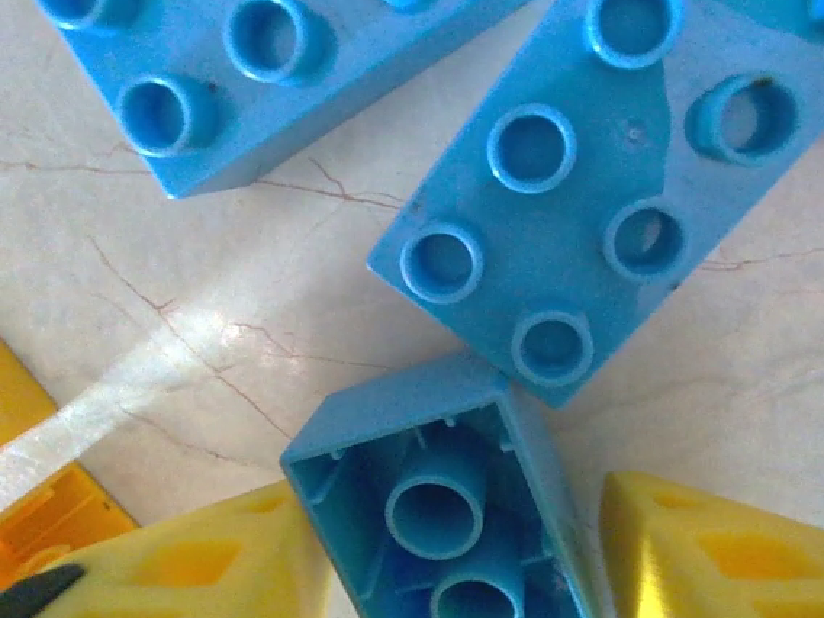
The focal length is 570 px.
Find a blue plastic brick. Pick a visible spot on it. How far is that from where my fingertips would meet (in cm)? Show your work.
Where the fingertips would meet: pixel (466, 502), depth ≈ 9.3 cm
Blue plastic brick: pixel (691, 61), depth ≈ 5.8 cm
Ahead = object depth - fingertip depth = 5.8 - 9.3 = -3.5 cm
Right of the fingertips ≈ 2.3 cm
Down from the fingertips ≈ -5.8 cm
Total distance = √(ahead² + right² + down²) = √((-3.5)² + 2.3² + (-5.8)²) = 7.2 cm
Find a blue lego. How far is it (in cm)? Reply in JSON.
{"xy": [227, 50], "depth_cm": 6.0}
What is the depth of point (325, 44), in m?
0.063
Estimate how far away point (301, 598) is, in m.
0.076
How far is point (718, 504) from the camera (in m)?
0.076
